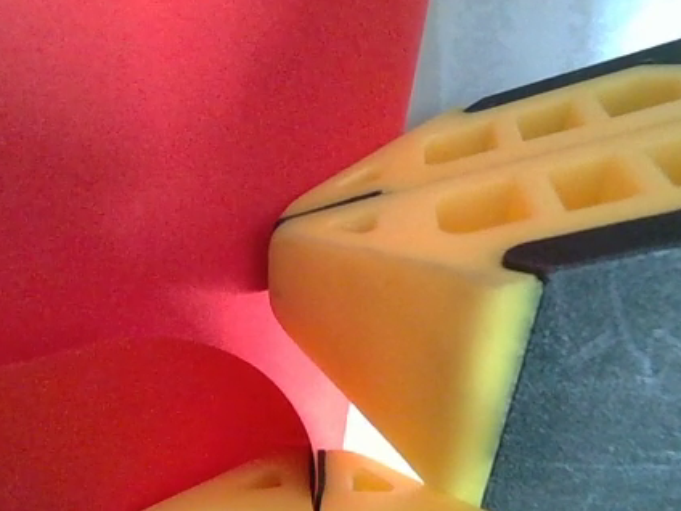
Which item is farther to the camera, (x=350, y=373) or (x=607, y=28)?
(x=607, y=28)

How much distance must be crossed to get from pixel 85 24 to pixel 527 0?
3.63 inches

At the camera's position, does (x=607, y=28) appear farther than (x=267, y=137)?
Yes

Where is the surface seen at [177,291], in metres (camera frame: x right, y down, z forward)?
(-0.019, 0.004, 0.074)

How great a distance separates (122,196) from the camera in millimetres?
66

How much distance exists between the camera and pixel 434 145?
0.093m

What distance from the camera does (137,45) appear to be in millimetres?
63

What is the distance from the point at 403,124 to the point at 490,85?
2.9 centimetres

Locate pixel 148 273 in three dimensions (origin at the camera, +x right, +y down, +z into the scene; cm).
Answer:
(-2.2, 0.2, 7.0)

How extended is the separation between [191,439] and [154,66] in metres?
0.042

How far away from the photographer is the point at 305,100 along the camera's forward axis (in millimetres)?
85

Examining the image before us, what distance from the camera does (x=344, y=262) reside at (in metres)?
0.074

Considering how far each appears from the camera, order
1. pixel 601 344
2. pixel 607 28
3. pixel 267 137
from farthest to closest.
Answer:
pixel 607 28
pixel 267 137
pixel 601 344

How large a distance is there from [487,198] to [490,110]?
0.95 inches

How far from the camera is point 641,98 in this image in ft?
0.287

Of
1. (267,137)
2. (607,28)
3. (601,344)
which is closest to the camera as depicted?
(601,344)

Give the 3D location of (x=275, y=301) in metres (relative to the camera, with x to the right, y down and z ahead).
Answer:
(-0.009, 0.007, 0.090)

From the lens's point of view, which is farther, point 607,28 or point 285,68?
point 607,28

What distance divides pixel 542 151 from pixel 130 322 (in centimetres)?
5.3

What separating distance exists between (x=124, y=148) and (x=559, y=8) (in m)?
0.104

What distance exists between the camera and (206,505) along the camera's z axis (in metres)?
0.073

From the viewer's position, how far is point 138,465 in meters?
0.069

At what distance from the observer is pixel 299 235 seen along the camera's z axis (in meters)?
0.081
